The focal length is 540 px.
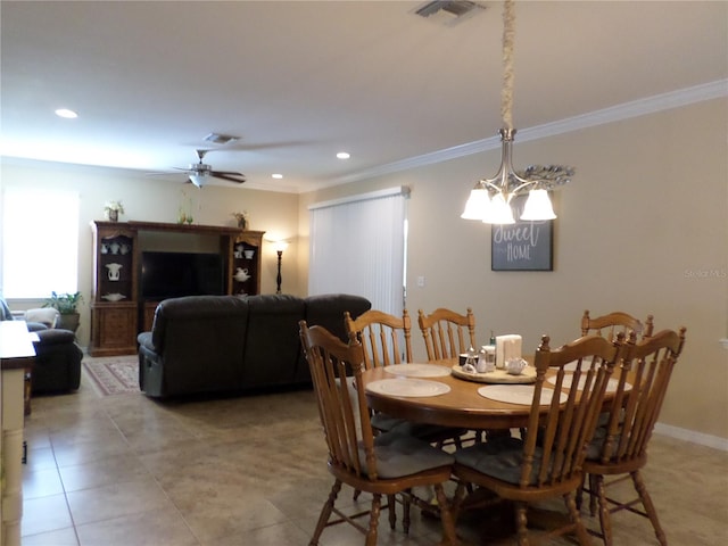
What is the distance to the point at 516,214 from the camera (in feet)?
16.8

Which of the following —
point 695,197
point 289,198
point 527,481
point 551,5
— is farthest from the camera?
point 289,198

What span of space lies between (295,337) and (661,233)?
3.08m

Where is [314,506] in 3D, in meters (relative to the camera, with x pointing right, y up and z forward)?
(-0.25, -1.18, 2.71)

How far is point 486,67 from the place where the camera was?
3.55 meters

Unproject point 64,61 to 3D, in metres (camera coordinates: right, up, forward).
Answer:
(-1.98, 1.40, 3.55)

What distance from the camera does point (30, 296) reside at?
22.9 feet

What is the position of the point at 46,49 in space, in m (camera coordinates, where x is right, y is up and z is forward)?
(-1.99, 1.40, 3.36)

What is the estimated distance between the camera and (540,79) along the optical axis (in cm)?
373

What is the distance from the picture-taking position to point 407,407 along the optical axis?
6.82ft

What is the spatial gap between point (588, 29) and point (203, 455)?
3.39 metres

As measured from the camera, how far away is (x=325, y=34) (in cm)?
308

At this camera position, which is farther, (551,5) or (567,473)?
(551,5)

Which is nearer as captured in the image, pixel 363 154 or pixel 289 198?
pixel 363 154

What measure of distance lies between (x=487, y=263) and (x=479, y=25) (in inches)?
115

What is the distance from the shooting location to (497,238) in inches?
211

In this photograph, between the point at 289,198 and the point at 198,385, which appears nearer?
the point at 198,385

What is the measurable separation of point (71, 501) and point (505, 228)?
416cm

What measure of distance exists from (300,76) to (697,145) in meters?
2.89

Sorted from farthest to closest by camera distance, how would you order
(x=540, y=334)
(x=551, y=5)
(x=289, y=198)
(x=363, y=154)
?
(x=289, y=198) → (x=363, y=154) → (x=540, y=334) → (x=551, y=5)

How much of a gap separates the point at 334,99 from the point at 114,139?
2861 millimetres

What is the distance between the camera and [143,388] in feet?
15.9

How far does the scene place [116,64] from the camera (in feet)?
11.7
